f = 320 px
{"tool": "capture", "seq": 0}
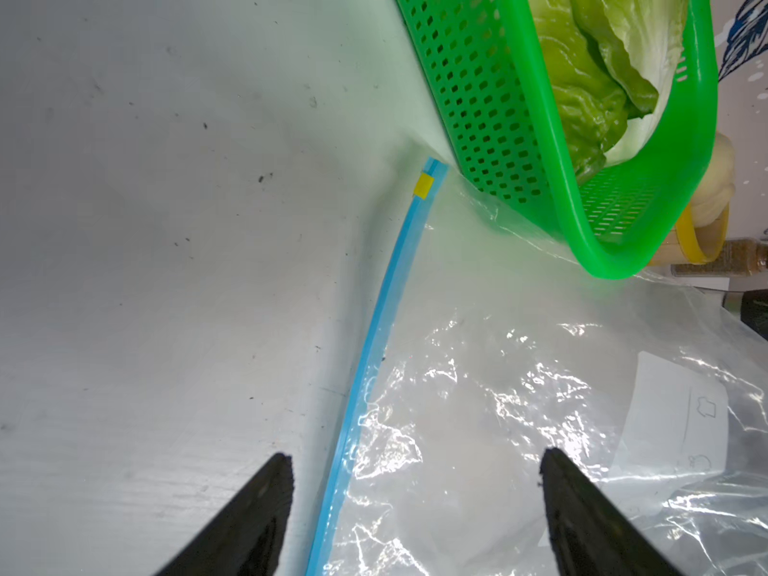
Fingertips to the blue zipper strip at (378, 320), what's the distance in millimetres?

109

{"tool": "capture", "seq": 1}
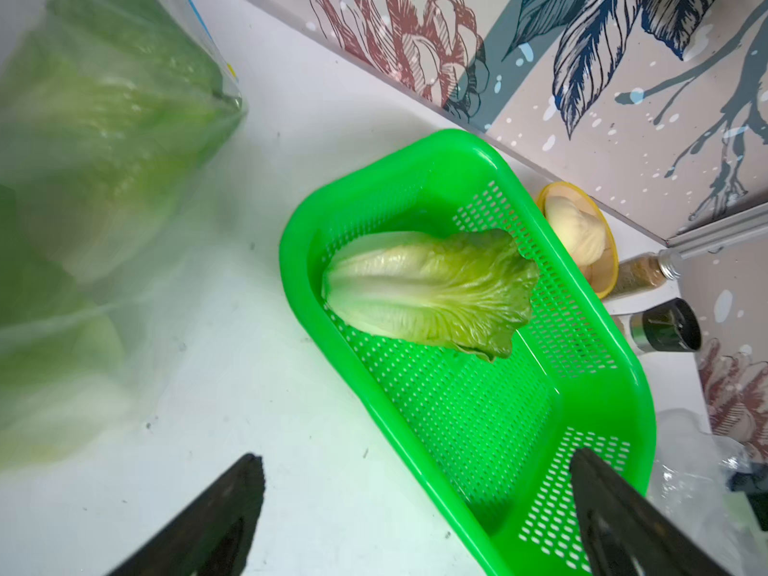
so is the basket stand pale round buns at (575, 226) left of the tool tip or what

no

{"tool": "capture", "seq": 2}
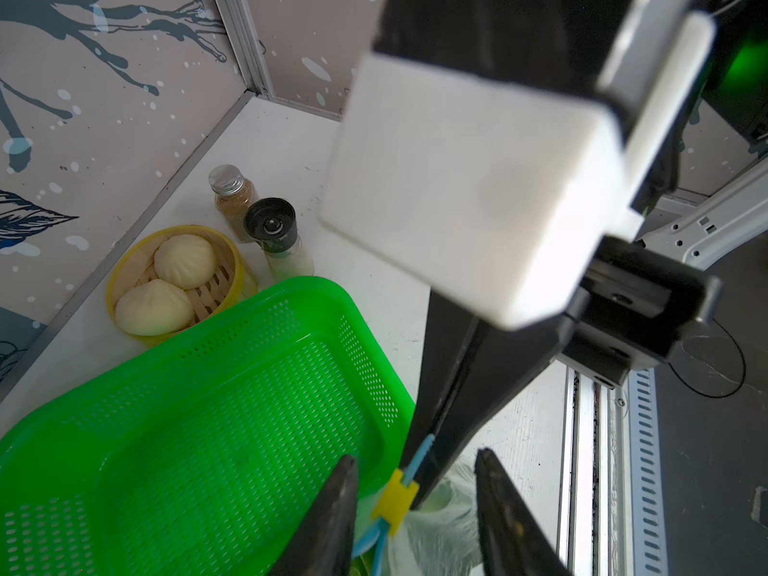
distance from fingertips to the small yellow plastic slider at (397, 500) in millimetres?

22

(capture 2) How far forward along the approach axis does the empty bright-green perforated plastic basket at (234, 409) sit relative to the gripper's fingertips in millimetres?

241

